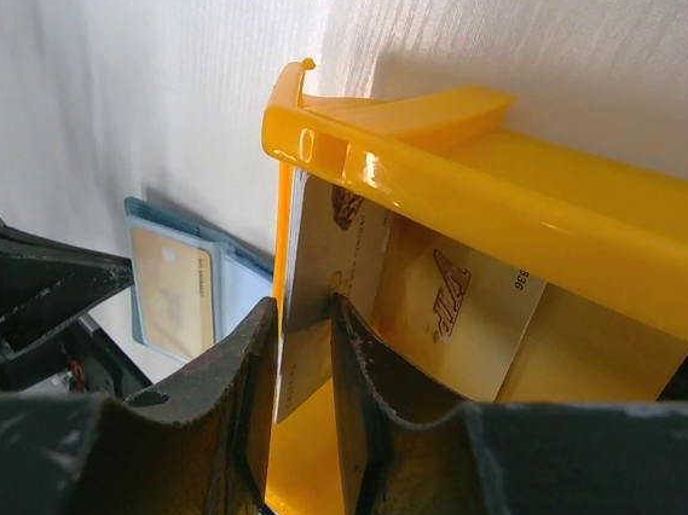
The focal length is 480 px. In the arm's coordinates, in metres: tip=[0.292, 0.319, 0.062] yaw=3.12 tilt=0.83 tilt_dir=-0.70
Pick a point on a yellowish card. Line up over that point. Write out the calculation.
Yellowish card: at (455, 307)
Where the gripper would land: (384, 259)
Gap right in the picture ≈ 0.034 m
Gap up in the picture ≈ -0.004 m
Picture right, in the arm's axes = (cos(yaw), sin(yaw)) = (cos(3.12), sin(3.12)) = (-1.000, 0.022)
Picture up, in the arm's axes = (-sin(yaw), cos(yaw)) = (-0.022, -1.000)
Move = gap right × picture right + gap up × picture up = 0.034 × (-1.000, 0.022) + (-0.004) × (-0.022, -1.000) = (-0.034, 0.005) m
New position = tip + move = (0.292, 0.319) + (-0.034, 0.005) = (0.258, 0.324) m
Length of the move = √((-0.034)² + 0.005²) = 0.034 m
Lined up before the move (within 0.02 m)? 0.034 ≥ 0.02, so no
